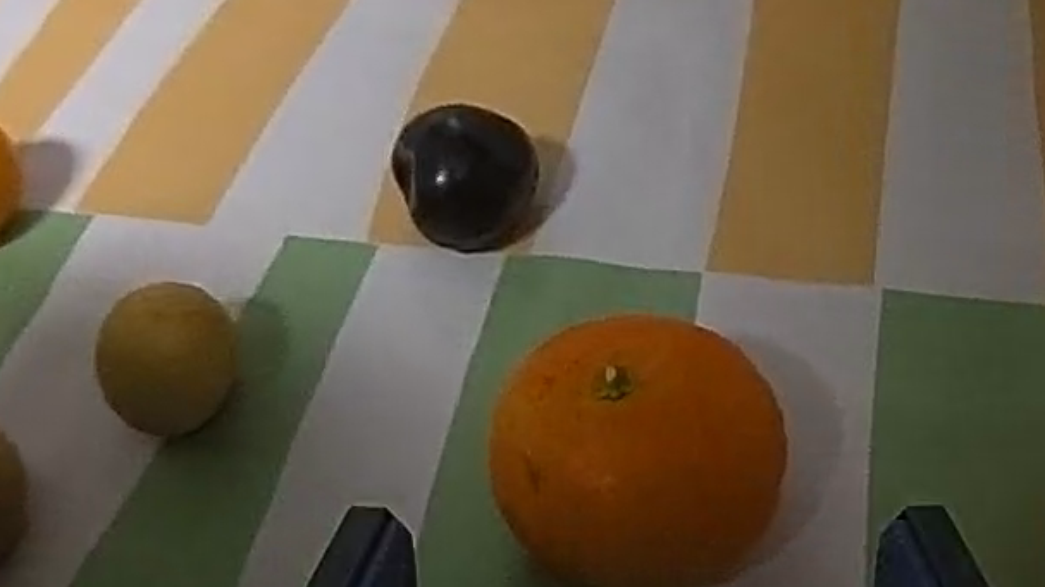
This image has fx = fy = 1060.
> Suppose the tan fruit located at column 164, row 353 moved straight down the image without any sideways drift. Would it end up in the right half of the frame?
no
> Which way does the dark fruit located at column 460, row 167 slide in the picture if it's pulled toward the tan fruit located at column 164, row 353, right or left?
left
> If you swept your eyes down from the top edge of the picture, which of the tan fruit located at column 164, row 353 or the dark fruit located at column 460, row 167 would you come to first?
the dark fruit
> Told to pick the object farther left in the photo, which should the robot choose: the dark fruit located at column 460, row 167 or the large orange located at column 632, row 455?
the dark fruit
